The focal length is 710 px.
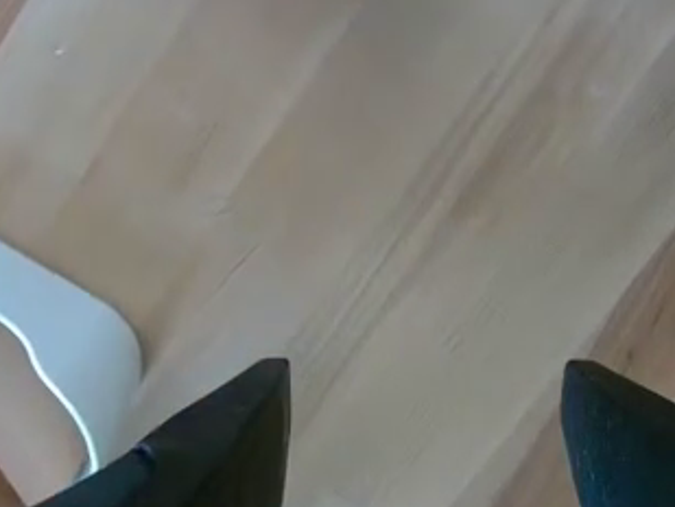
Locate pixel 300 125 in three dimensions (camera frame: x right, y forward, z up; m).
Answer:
(-0.012, 0.242, 0.043)

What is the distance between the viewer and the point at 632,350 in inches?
10.11

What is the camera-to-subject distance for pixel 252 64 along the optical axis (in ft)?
0.781

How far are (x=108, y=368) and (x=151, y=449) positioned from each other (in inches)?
6.17

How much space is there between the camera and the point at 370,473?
26.5 centimetres

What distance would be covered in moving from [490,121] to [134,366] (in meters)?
0.149

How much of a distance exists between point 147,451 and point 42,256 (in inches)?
7.68

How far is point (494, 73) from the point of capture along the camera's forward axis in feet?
0.783

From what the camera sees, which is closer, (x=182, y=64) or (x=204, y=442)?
(x=204, y=442)

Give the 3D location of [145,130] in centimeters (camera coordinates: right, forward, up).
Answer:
(-6.4, 24.2, 4.1)

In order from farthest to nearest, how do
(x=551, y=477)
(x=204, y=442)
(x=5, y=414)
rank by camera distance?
(x=551, y=477), (x=5, y=414), (x=204, y=442)

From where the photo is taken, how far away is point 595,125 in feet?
0.793

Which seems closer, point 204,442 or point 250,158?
point 204,442

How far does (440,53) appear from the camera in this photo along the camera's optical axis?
0.237 metres

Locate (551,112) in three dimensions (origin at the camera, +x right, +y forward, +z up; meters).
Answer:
(0.074, 0.241, 0.048)

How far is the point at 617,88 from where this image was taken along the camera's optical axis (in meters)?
0.239

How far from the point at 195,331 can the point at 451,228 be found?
0.320 feet

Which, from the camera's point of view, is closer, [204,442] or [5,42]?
[204,442]

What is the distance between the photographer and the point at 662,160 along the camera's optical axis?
0.801ft

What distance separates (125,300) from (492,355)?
13.3 cm

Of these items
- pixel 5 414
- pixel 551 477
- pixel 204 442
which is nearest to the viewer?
pixel 204 442

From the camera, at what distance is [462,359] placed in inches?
10.11
